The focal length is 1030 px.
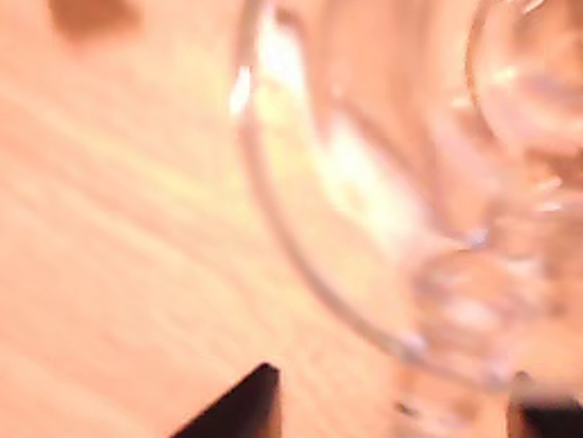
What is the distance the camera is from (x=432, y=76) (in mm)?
214

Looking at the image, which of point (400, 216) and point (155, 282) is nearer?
point (400, 216)

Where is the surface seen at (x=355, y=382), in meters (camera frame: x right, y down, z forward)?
(0.015, 0.037, 0.237)

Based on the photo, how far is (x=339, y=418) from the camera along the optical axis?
241 millimetres

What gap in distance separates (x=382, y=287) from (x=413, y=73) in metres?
0.048

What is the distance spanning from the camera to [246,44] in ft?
0.741

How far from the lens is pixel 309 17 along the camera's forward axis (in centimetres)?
21.9

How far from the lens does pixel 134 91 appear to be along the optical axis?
238mm

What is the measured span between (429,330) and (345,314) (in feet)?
0.064

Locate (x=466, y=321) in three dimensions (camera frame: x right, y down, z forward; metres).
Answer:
(0.038, 0.022, 0.225)

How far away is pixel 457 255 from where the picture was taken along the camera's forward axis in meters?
0.222

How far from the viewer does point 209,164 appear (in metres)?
0.236

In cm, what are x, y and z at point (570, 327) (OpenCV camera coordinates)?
(6.0, 2.3, 21.8)

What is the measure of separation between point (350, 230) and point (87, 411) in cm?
8.5

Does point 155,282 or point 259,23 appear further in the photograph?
point 155,282

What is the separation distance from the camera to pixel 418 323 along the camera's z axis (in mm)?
229

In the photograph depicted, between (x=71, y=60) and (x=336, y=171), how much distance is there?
6.7cm

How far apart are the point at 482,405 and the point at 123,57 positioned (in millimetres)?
112

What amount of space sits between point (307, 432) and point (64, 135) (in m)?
0.090

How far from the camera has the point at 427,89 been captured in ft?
0.705
